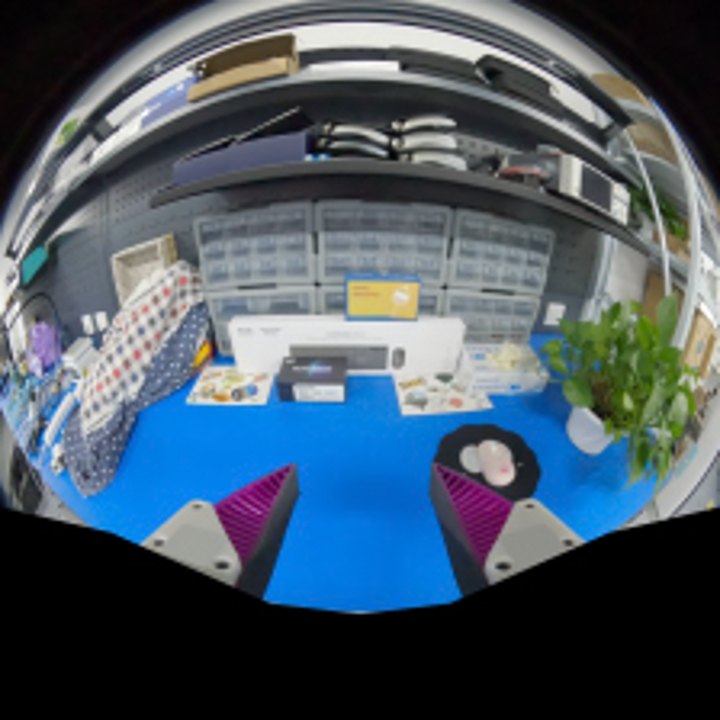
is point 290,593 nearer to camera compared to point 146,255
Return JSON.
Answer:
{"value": true}
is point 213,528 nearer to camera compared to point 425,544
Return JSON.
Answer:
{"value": true}
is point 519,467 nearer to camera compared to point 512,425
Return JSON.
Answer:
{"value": true}
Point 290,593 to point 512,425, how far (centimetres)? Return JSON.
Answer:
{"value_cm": 52.0}
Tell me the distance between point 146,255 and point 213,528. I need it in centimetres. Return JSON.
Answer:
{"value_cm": 95.5}
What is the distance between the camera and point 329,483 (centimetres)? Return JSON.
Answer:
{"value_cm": 42.6}
